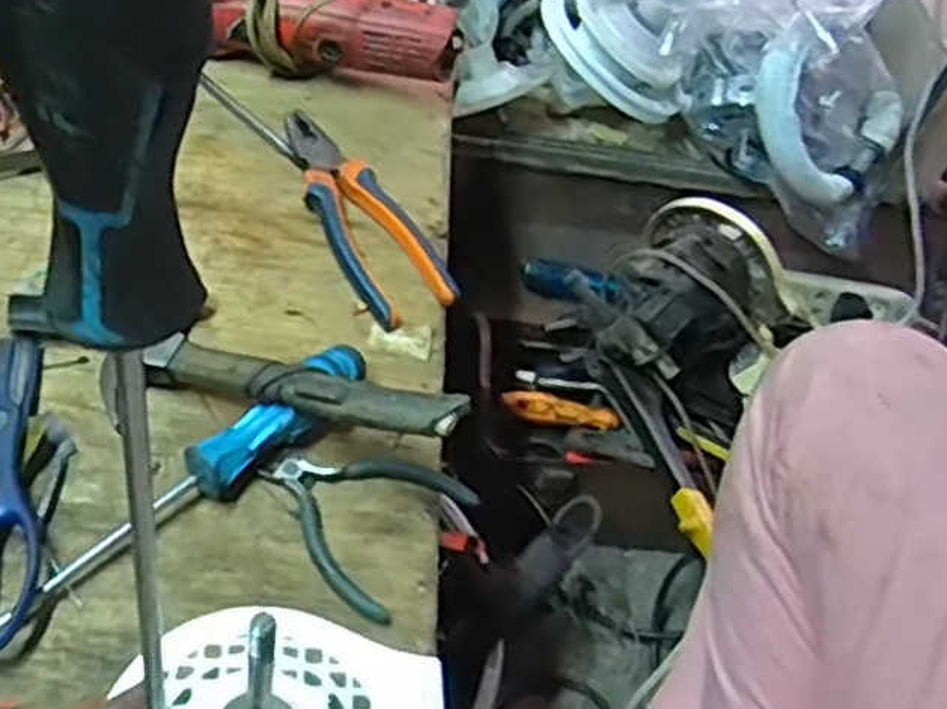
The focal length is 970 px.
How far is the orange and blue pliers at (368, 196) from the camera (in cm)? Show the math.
Edges: (300, 112), (439, 304)
True size across the view ≈ 16.0 cm
Size in pixels = √((439 - 300)² + (304 - 112)²) = 237 px
Depth = focal length · true size / size in pixels = 970 · 16.0 / 237 = 65.5 cm
